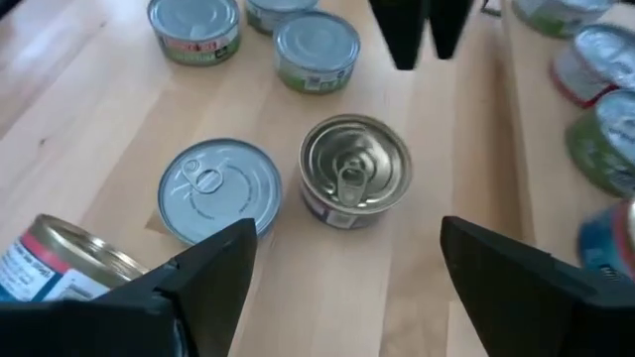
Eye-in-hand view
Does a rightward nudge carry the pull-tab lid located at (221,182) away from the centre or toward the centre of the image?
Toward the centre.

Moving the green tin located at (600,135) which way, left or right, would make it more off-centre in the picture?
Right.

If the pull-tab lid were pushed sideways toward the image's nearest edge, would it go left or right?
Left.

